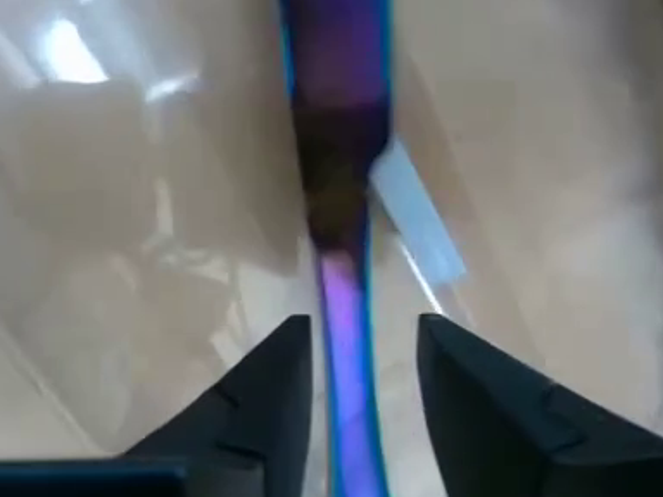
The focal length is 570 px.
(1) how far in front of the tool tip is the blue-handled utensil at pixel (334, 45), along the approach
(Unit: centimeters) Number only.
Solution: 1.5
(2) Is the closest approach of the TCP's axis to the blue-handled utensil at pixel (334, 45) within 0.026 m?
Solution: no
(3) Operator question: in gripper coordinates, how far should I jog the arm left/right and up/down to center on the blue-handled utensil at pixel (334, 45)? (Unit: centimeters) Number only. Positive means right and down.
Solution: [-0.8, -5.4]
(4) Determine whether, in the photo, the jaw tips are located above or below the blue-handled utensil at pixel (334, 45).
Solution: below
